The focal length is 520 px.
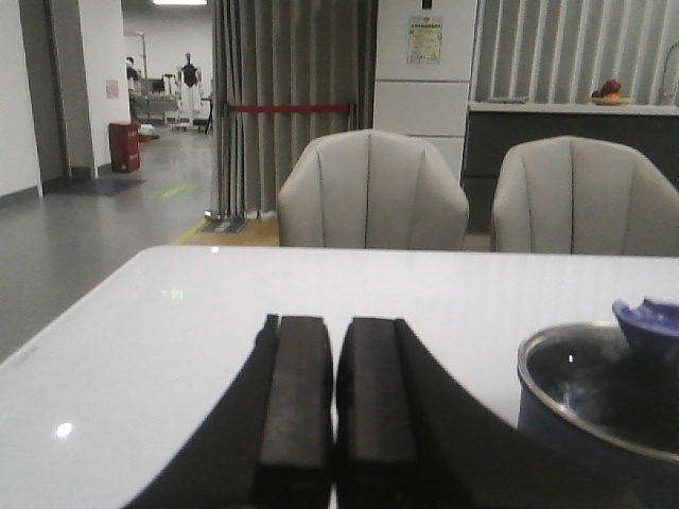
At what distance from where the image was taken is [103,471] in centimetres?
38.7

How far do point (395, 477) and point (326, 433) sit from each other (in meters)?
0.011

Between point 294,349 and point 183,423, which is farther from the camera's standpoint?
point 183,423

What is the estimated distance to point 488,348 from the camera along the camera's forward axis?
58.3cm

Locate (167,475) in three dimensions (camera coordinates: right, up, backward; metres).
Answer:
(-0.021, -0.029, -0.062)

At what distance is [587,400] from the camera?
0.370 m

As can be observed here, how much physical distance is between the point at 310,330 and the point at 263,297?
61.9 cm

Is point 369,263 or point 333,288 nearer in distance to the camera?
point 333,288

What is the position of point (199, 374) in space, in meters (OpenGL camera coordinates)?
(-0.139, -0.142, -0.516)

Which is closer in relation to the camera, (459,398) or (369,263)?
(459,398)

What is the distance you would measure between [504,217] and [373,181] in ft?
1.146

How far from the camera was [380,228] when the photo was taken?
1.385m

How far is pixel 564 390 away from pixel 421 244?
960 mm

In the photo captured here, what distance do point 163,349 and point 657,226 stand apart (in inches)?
46.80

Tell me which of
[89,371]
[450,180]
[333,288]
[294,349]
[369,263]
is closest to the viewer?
[294,349]

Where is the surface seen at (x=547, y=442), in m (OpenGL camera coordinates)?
(0.133, -0.136, -0.337)

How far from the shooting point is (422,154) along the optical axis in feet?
4.480

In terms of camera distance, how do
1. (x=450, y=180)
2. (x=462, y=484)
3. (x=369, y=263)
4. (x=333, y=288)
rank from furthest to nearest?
1. (x=450, y=180)
2. (x=369, y=263)
3. (x=333, y=288)
4. (x=462, y=484)

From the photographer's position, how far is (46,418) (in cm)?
44.7

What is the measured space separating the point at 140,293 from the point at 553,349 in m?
0.534

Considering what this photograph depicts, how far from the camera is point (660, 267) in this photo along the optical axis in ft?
2.867

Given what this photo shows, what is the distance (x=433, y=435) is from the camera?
0.071 metres

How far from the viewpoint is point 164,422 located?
0.444 meters
